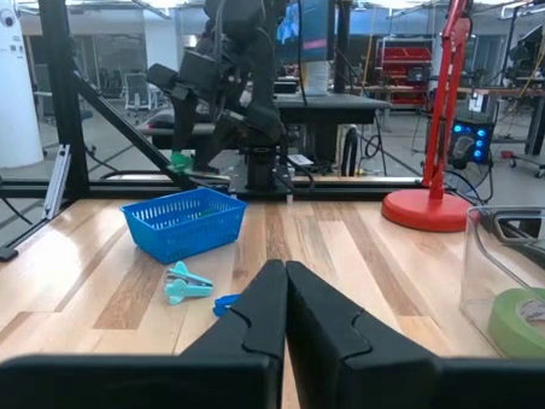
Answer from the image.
(1) Determine the physical width of the blue basket located at (183,223). Answer in inches. Reply in plain English.
Solution: I'd say 6.2 in.
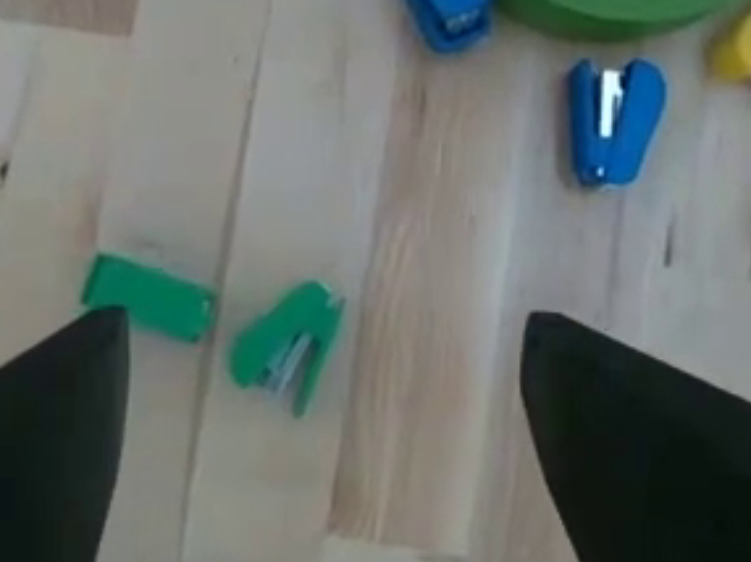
(2) Determine the physical width of the small blue stapler located at (618,98). Answer in inches. Reply in plain English.
Solution: I'd say 1.0 in.
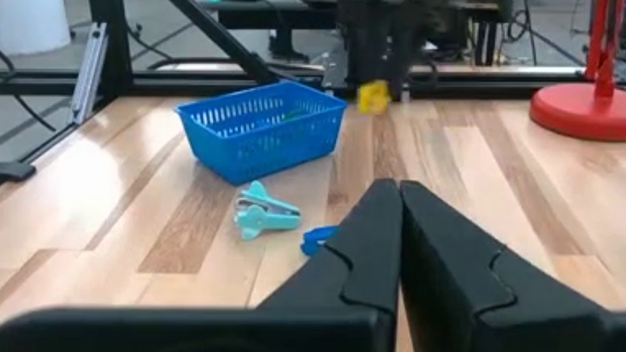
(3) Determine the physical width of the basket located at (261,130). Answer in inches. Reply in plain English.
Solution: I'd say 6.1 in.
